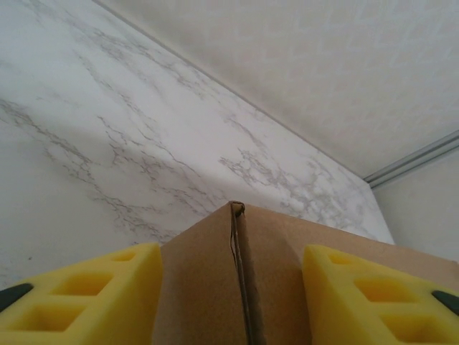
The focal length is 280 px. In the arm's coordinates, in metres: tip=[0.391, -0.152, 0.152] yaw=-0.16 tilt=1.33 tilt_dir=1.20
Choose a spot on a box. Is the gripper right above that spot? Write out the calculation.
Box: at (233, 290)
Going straight down, the gripper lands at: (231, 258)
Gap right in the picture ≈ -0.001 m
Gap up in the picture ≈ -0.011 m
Picture right, in the arm's axes = (cos(yaw), sin(yaw)) = (cos(-0.16), sin(-0.16)) = (0.987, -0.159)
Picture up, in the arm's axes = (-sin(yaw), cos(yaw)) = (0.159, 0.987)
Move = gap right × picture right + gap up × picture up = -0.001 × (0.987, -0.159) + (-0.011) × (0.159, 0.987) = (-0.003, -0.011) m
Target = tip + move = (0.391, -0.152) + (-0.003, -0.011) = (0.388, -0.163) m
Distance to move = √((-0.003)² + (-0.011)²) = 0.011 m
Lined up (within 0.02 m)? 0.011 < 0.02, so yes
